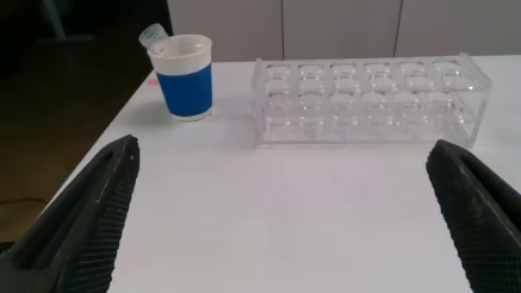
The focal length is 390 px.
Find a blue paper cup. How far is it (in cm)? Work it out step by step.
Location: (180, 87)
Opposite edges: (180, 36), (180, 119)
Apparent size = 119 - 36 = 83 px
Real size ≈ 10.8 cm
Distance from the camera = focal length * real size / apparent size = 390 * 10.8 / 83 = 50.7 cm
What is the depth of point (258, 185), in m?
0.392
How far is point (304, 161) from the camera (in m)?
0.417
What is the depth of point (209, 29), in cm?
127.1
